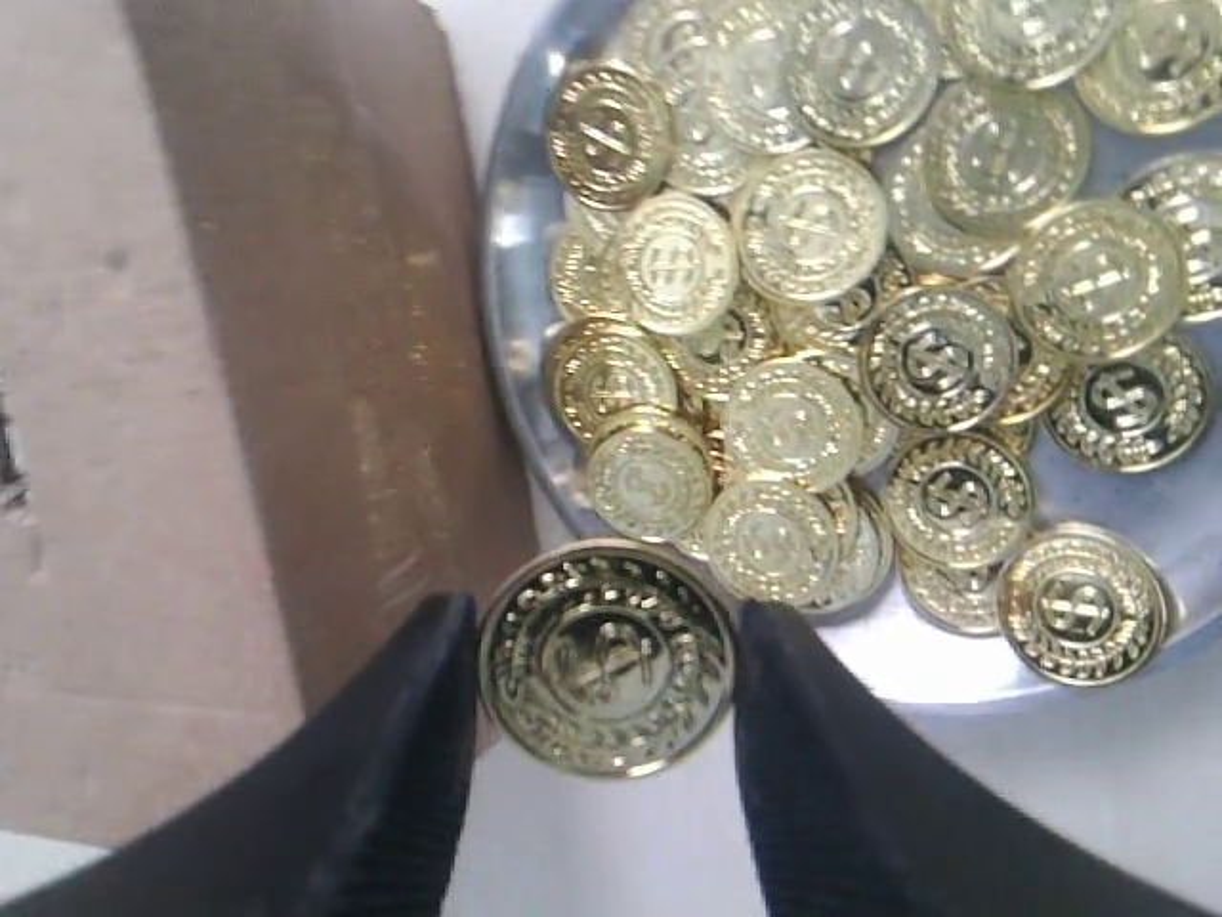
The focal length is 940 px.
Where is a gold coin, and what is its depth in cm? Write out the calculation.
Location: (608, 119)
Endpoints: (547, 136), (671, 136)
Span in the image = 671 − 547 = 124 px
Actual span ≈ 3.3 cm
Distance from the camera = focal length × actual span ÷ span in the image = 940 × 3.3 ÷ 124 = 25.0 cm
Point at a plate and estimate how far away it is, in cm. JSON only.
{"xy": [913, 663], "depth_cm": 23.4}
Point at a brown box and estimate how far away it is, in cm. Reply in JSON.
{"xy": [270, 457], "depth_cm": 18.1}
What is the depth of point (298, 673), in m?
0.184
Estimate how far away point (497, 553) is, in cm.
25.6
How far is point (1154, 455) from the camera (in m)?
0.211
